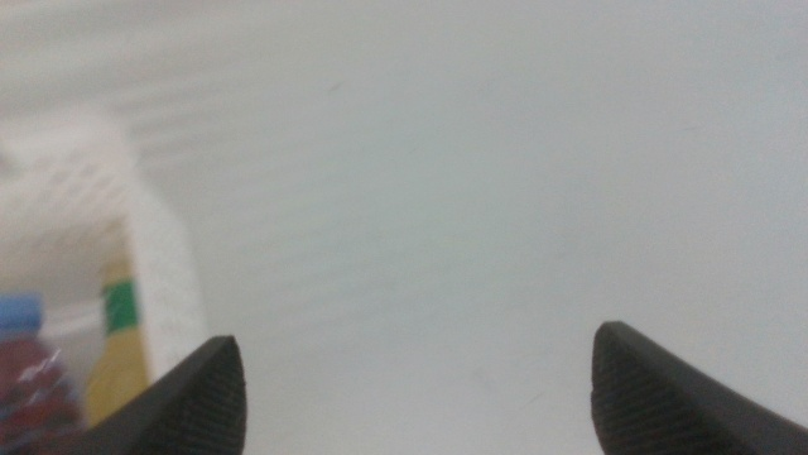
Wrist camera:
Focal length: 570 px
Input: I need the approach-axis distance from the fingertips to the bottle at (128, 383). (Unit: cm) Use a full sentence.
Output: Depth-wise, along the approach, the bottle at (128, 383) lies in front of the fingers by 15.8 centimeters.
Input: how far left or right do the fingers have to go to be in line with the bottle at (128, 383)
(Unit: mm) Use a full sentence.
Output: Measured left/right from the fingertips, the bottle at (128, 383) sits 152 millimeters left.
